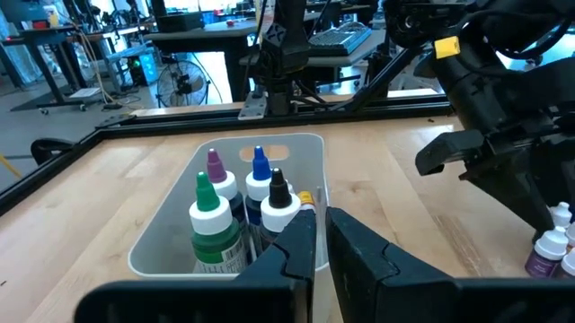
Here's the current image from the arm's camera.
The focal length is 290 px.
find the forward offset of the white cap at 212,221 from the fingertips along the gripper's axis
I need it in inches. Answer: 2.8
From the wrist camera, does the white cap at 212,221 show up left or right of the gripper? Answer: left
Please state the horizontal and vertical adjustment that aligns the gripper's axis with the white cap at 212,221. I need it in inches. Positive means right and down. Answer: -2.4, 1.8
